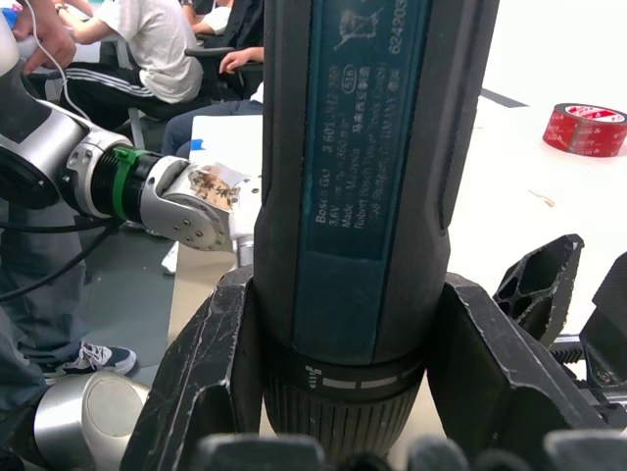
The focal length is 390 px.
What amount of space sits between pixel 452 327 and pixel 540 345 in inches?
0.58

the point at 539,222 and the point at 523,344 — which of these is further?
the point at 539,222

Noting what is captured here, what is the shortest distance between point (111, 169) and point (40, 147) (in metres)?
0.045

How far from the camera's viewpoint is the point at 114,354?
105.6 centimetres

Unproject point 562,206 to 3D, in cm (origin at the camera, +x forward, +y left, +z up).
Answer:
(42.3, -27.7, 3.0)

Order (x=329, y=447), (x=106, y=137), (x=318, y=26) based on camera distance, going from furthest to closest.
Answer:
(x=106, y=137) → (x=329, y=447) → (x=318, y=26)

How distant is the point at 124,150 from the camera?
0.275 metres

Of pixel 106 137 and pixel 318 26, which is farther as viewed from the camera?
pixel 106 137

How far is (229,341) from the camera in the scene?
6.1 cm

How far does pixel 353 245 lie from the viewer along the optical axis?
6.1cm

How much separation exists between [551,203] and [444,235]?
1.446 ft

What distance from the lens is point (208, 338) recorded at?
6.3cm

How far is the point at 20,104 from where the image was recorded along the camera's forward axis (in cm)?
25.1

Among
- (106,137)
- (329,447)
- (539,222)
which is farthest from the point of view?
(539,222)

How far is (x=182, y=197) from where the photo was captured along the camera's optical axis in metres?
0.265

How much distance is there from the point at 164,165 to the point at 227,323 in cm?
23.4

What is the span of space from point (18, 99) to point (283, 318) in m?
0.278

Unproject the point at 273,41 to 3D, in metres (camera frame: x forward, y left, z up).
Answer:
(0.058, 0.006, 0.029)

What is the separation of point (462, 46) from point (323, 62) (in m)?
0.020

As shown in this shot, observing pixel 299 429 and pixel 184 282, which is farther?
pixel 184 282

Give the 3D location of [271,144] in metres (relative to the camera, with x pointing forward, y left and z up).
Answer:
(0.062, 0.007, 0.014)

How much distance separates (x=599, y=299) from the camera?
157mm

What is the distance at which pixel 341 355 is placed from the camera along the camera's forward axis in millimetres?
70
